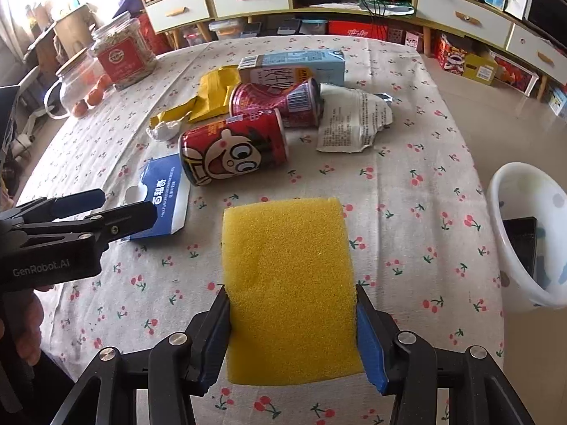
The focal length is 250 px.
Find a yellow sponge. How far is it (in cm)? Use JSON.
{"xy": [287, 290], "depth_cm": 10.5}
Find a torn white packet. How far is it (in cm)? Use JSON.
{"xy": [353, 122], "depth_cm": 21.8}
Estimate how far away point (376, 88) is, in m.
0.265
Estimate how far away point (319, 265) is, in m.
0.108
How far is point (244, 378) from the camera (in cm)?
9.4
